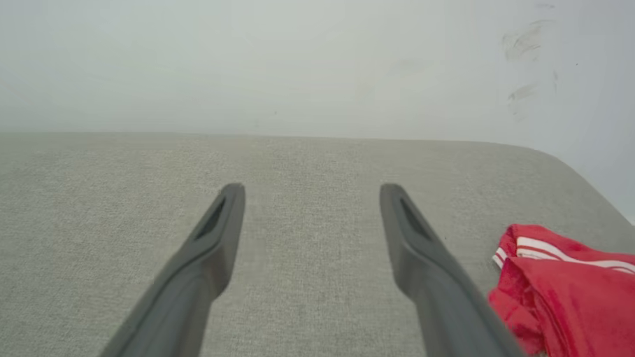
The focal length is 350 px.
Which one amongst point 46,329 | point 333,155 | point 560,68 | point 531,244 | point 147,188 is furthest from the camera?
point 560,68

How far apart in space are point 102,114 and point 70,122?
79 millimetres

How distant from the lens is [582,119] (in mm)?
632

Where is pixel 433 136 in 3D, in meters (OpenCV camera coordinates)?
(0.222, -0.082, 0.661)

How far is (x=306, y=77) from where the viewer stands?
60.6 centimetres

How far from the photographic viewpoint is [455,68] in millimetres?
593

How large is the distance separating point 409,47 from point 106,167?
0.487 m

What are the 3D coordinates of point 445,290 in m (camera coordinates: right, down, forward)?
(0.026, 0.023, 0.071)

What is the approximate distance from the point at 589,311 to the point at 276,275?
214 mm

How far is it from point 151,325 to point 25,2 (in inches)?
29.56

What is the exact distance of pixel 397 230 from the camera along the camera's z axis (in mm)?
89

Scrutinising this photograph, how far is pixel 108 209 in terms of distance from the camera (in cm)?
33.6

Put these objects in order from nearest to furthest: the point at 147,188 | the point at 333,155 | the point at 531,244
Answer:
the point at 531,244, the point at 147,188, the point at 333,155

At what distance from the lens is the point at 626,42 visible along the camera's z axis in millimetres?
556

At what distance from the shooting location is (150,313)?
0.214 ft

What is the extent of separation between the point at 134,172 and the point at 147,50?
0.303m

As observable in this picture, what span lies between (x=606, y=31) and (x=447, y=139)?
0.974 ft

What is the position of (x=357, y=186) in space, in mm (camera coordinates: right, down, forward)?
(43, 8, 381)

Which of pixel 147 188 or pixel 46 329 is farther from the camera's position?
pixel 147 188

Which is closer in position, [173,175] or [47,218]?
[47,218]

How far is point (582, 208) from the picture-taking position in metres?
0.370

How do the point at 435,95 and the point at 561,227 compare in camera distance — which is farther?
the point at 435,95

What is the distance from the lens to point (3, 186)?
0.369 m
